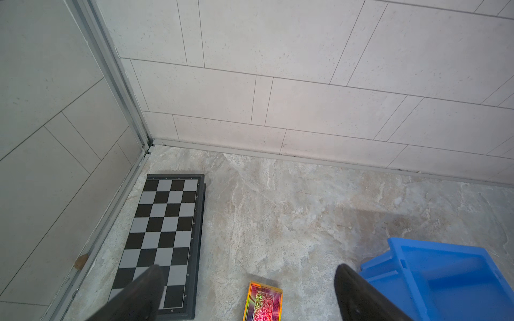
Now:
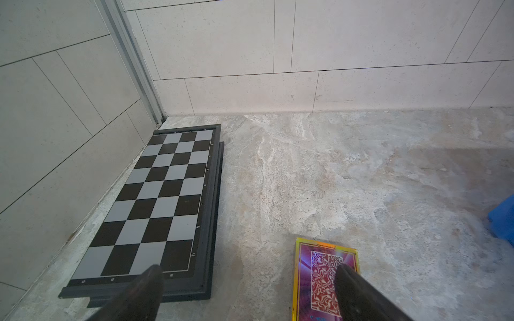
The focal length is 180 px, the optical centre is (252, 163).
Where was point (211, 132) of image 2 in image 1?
[196, 182]
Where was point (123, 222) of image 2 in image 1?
[134, 269]
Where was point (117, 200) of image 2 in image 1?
[126, 248]
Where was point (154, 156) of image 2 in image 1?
[150, 205]
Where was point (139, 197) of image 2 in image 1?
[143, 246]
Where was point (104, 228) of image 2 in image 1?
[120, 273]
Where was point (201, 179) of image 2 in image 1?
[189, 232]
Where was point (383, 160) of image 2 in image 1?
[316, 216]
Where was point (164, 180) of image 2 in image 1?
[160, 231]
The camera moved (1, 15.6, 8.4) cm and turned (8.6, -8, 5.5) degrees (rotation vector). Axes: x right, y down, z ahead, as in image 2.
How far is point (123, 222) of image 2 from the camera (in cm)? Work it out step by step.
Same point in image 1: (134, 269)
Lens distortion: small, but non-square pixels can throw off triangulation
Depth ≈ 19.9 cm
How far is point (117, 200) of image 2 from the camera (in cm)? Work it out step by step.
Same point in image 1: (126, 248)
Lens distortion: small, but non-square pixels can throw off triangulation
Depth ≈ 22.1 cm
